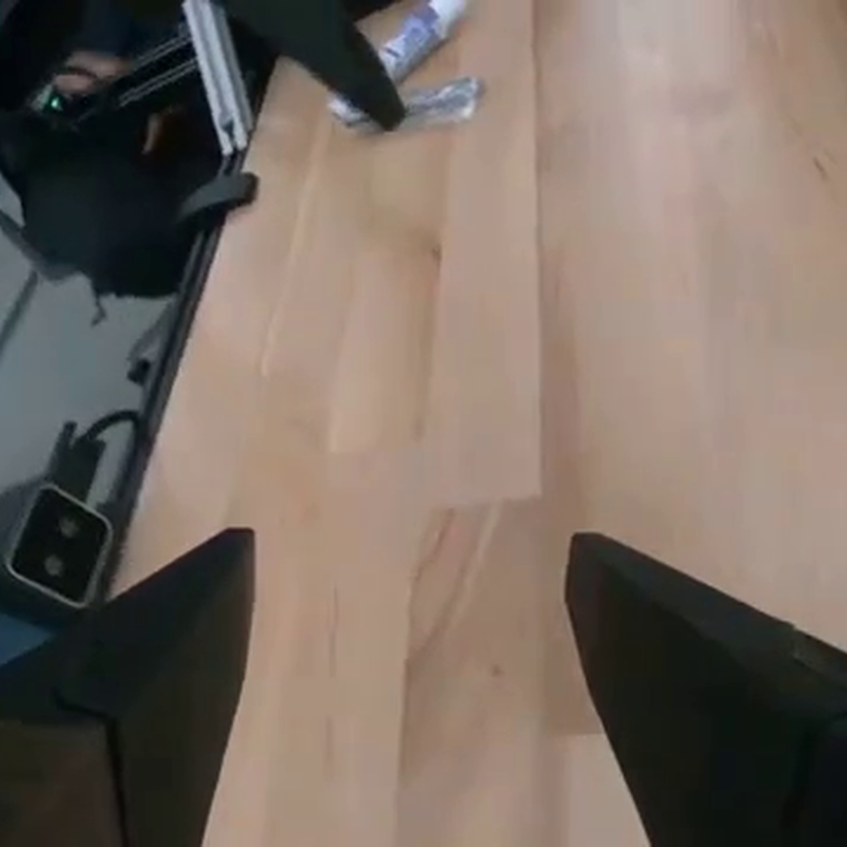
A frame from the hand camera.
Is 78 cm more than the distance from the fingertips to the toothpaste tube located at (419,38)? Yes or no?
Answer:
yes
